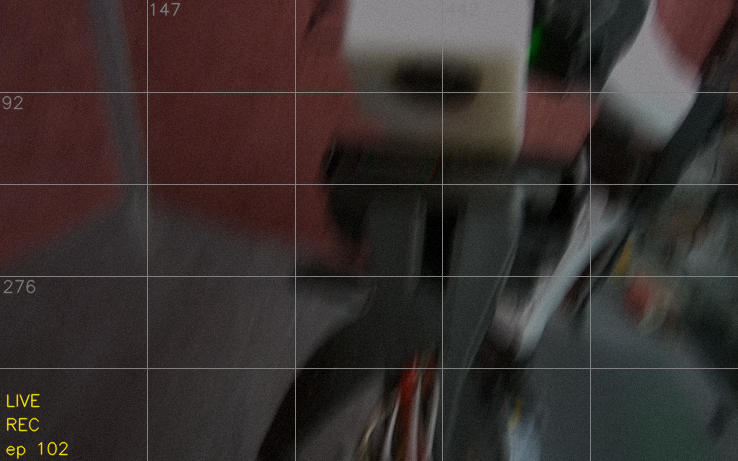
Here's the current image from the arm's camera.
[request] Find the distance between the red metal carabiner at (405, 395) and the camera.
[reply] It's 0.101 m away.
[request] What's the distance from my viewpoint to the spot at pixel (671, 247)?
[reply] It's roughly 1.112 m from the lens.
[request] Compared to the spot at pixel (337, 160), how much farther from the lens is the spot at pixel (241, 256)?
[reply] Depth difference is 0.571 m.
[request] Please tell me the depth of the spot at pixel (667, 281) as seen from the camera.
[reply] That's 0.904 m.
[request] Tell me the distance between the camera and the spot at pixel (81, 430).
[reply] Somewhere near 0.422 m.
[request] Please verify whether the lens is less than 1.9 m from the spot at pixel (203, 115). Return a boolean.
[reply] true
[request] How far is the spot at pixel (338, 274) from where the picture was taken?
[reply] 0.676 m from the camera.
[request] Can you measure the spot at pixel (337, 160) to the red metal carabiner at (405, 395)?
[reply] Around 0.091 m, point to point.
